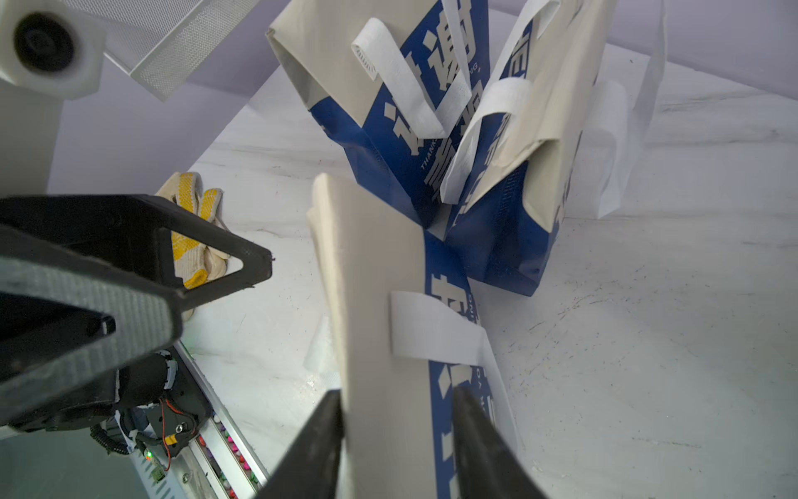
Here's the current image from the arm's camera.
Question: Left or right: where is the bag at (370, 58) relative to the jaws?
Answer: Left

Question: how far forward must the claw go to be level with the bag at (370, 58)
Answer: About 17.7 cm

